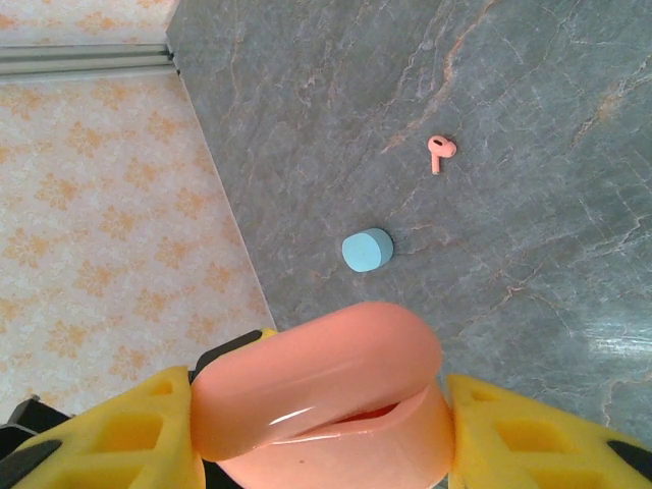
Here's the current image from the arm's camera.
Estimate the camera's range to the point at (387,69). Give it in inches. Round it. 14 inches
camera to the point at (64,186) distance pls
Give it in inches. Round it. 24 inches
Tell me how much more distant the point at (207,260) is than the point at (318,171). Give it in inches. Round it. 10 inches
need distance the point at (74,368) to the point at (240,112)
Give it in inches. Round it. 18 inches
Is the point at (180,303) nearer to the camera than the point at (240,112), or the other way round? the point at (240,112)
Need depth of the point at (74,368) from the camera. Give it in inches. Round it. 23 inches
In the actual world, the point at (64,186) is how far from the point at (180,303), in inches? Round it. 10 inches
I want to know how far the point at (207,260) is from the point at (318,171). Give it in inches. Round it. 14 inches
